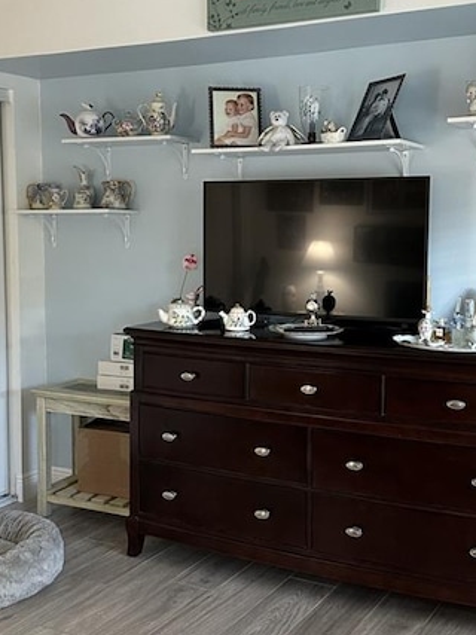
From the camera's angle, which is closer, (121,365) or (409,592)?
(409,592)

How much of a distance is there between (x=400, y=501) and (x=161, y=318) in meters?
1.47

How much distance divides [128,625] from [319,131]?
6.81 feet

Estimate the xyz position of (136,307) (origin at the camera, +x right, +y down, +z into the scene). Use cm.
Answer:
(-51, -5, 428)

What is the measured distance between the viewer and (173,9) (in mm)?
3331

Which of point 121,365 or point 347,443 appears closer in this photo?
point 347,443

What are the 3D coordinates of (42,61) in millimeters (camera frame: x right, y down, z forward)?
(-889, -1163, 3879)

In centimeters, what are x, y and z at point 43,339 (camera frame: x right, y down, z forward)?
(-103, 12, 455)

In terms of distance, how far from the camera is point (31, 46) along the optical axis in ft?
12.2

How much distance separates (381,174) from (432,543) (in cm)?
148

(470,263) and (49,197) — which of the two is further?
(49,197)

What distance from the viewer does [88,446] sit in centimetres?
413

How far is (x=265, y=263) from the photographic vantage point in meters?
3.66

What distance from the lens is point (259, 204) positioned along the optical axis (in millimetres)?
3636

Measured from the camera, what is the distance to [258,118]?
12.1 ft

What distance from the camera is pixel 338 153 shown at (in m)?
3.64

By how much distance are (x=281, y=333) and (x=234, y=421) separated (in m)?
0.40

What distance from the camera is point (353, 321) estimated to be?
352 centimetres

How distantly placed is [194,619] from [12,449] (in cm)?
168

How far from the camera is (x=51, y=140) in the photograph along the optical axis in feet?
14.5

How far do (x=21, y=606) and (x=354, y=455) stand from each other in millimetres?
1364
